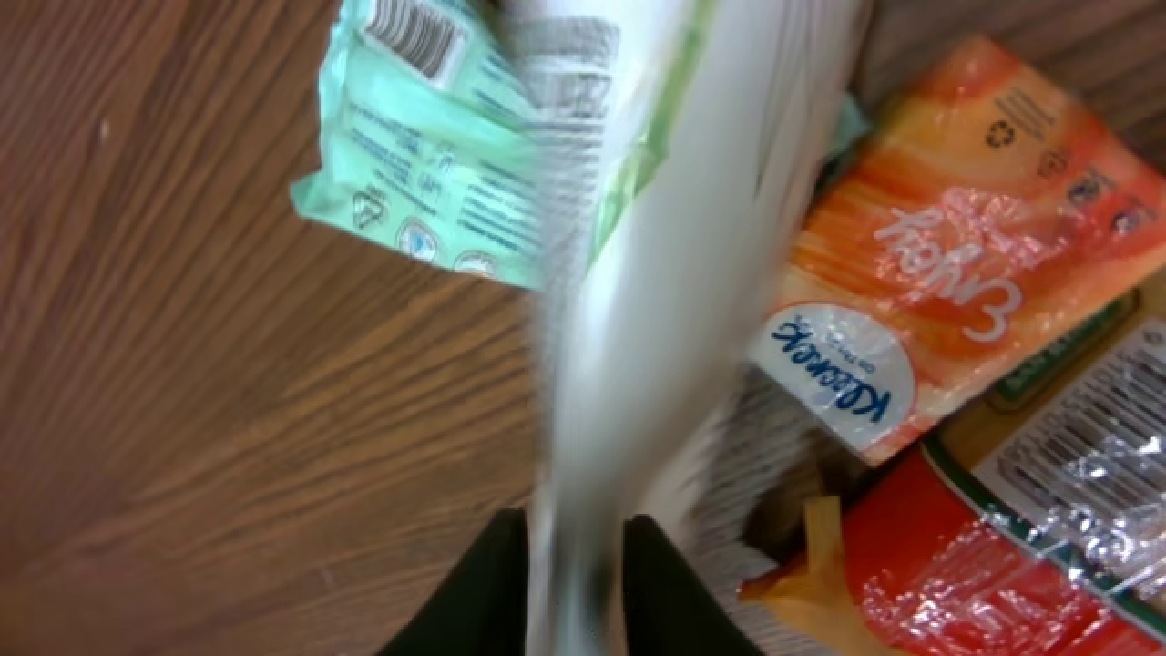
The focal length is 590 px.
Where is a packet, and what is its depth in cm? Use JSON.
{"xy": [986, 228], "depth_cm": 11.1}
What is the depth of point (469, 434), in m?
0.20
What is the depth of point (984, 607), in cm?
12.9
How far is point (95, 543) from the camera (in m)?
0.32
